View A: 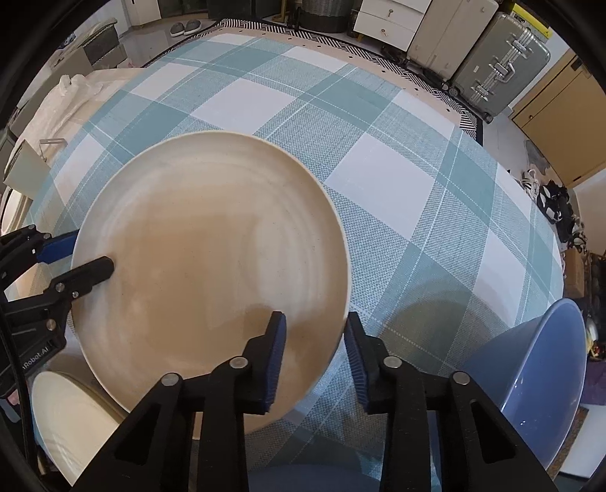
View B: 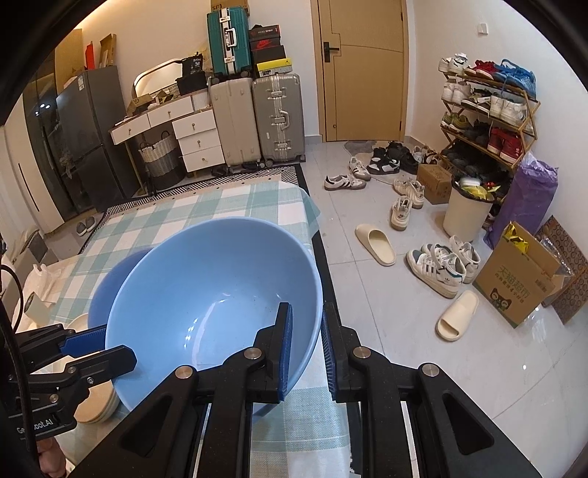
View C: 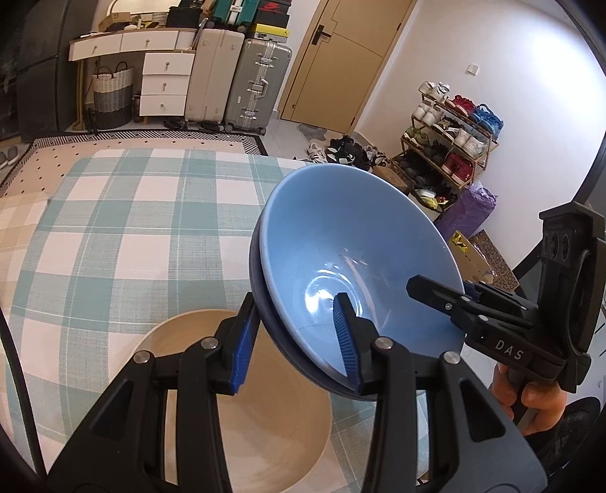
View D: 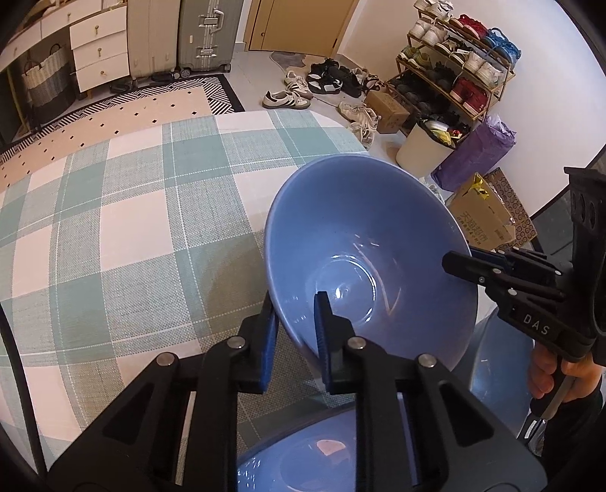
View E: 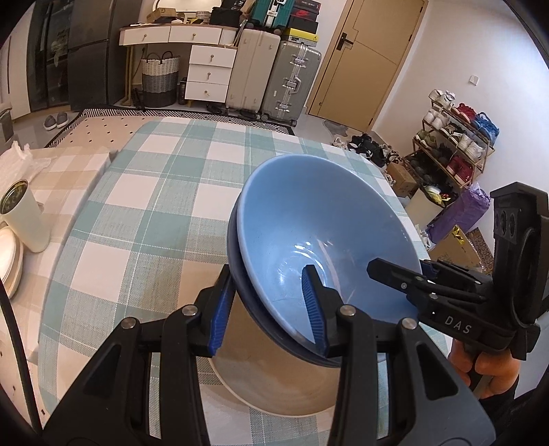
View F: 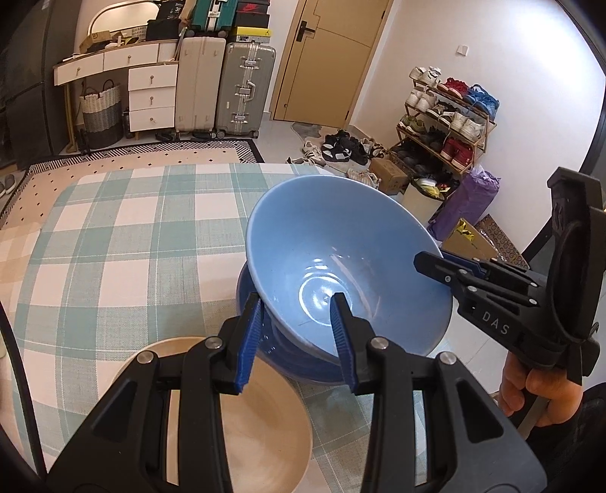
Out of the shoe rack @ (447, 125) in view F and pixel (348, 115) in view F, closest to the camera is the shoe rack @ (447, 125) in view F.
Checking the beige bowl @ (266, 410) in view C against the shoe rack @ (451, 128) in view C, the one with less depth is the beige bowl.
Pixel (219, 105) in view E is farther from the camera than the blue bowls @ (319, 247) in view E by 1692 mm.
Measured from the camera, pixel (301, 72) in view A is 202 mm away.
